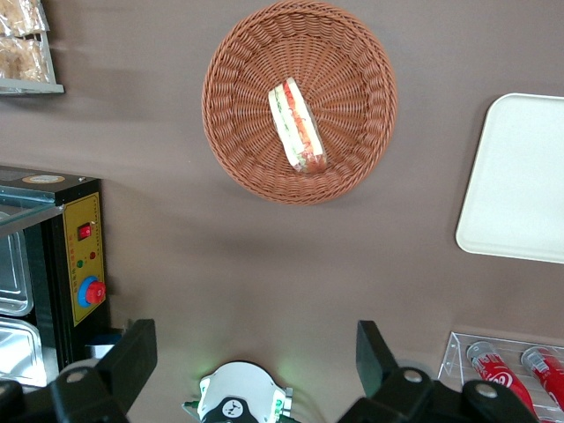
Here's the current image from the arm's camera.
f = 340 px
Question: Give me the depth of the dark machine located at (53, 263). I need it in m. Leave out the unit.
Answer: 0.549

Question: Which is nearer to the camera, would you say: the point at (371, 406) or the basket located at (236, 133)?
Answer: point at (371, 406)

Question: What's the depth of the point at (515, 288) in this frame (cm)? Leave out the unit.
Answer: 61.5

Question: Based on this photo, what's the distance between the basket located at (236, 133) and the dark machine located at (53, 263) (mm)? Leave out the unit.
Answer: 365

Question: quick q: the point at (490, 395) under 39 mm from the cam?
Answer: Nope

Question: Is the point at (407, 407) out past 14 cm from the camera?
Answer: Nope

